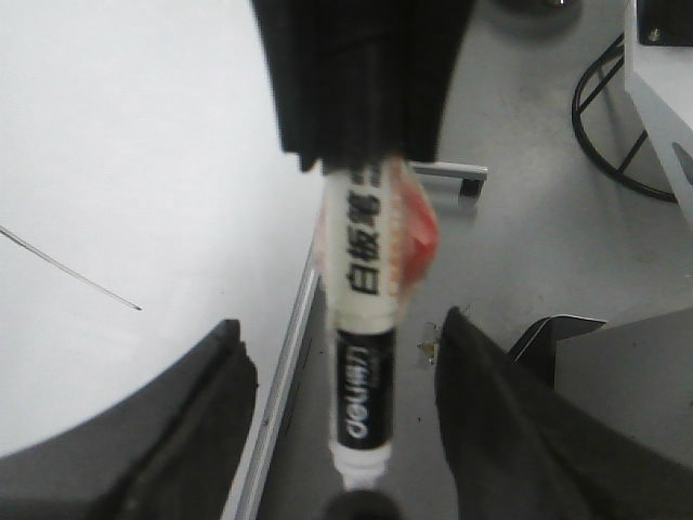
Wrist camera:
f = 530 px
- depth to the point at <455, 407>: 107 mm.
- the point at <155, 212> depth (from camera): 361 mm.
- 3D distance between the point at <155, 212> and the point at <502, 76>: 1376 mm.
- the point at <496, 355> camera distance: 100 mm.
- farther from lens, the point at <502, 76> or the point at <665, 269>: The point at <502, 76>.
